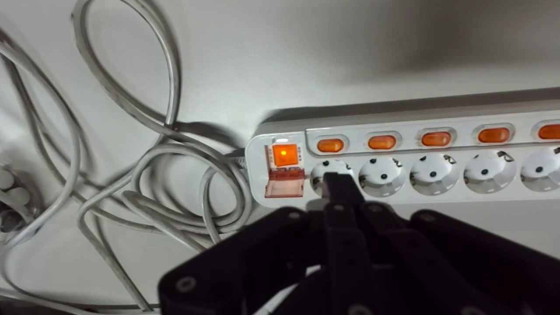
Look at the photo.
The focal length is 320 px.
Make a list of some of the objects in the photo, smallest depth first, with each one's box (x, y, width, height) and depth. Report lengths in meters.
1. white power strip: [245, 100, 315, 108]; 0.256 m
2. white power cable: [72, 0, 180, 310]; 0.367 m

